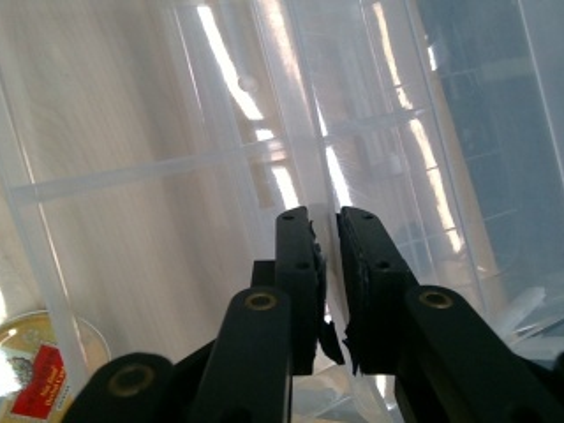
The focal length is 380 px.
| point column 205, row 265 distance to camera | 10.4 inches |
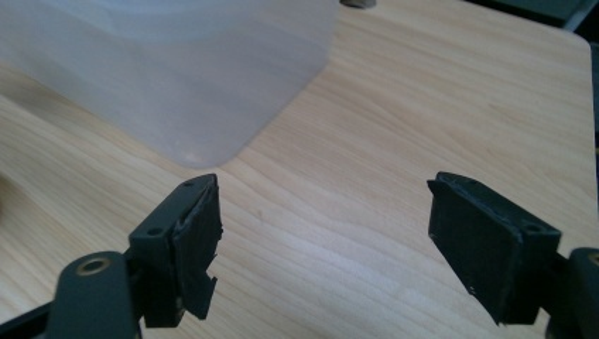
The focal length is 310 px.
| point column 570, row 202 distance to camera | 7.9 inches |
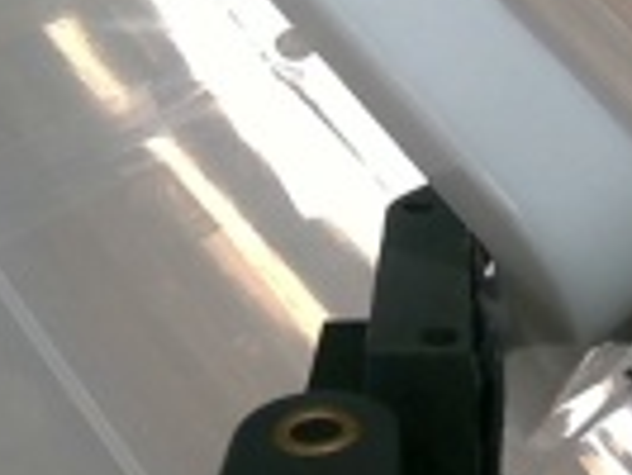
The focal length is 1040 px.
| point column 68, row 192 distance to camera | 12.5 inches |
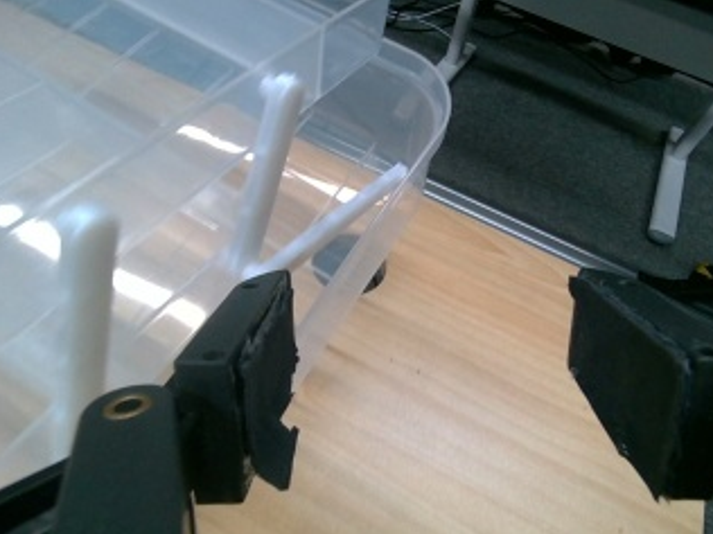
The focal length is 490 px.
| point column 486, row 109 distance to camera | 58.9 inches |
